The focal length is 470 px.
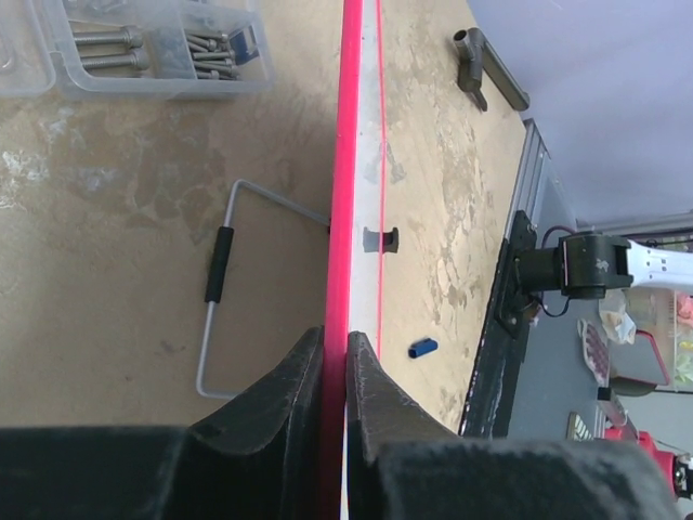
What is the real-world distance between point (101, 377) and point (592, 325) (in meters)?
0.935

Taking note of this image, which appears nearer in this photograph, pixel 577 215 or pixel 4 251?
pixel 4 251

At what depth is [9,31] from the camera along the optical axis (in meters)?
0.242

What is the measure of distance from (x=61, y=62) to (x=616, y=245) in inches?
24.42

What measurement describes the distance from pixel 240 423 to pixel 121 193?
24.0cm

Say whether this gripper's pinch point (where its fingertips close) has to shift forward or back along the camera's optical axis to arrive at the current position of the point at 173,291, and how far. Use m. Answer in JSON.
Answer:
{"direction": "forward", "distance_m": 0.148}

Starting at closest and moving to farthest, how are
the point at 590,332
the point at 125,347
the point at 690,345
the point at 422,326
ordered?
the point at 125,347, the point at 422,326, the point at 590,332, the point at 690,345

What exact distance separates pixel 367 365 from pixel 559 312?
2.641 ft

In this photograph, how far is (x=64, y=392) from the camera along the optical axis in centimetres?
24.6

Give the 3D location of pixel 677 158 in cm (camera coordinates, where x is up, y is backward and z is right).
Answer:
(17.3, -77.2, 56.7)

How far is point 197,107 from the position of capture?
0.322 meters

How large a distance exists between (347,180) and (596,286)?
1.801ft

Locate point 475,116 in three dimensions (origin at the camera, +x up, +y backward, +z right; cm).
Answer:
(20.3, -65.5, 18.4)

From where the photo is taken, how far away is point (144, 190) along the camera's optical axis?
11.36 inches

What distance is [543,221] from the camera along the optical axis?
0.804m

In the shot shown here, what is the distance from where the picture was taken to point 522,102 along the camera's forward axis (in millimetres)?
746

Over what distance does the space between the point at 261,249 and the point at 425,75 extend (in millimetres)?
336

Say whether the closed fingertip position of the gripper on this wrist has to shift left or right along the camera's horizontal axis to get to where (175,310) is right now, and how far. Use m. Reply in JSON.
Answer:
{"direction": "left", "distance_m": 0.104}

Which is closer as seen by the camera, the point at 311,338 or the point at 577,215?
the point at 311,338

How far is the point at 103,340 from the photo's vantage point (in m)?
0.263

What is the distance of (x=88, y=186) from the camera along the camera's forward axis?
26.5cm

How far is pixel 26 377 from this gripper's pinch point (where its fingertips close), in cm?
18.2

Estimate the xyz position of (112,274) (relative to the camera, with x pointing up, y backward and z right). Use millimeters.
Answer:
(-8, -269, -134)

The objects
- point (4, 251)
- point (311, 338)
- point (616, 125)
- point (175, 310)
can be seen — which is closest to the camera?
point (311, 338)

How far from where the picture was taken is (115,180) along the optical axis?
10.86 inches

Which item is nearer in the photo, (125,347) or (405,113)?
(125,347)

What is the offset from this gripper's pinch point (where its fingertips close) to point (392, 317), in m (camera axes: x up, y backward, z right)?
(-0.032, -0.315, 0.049)
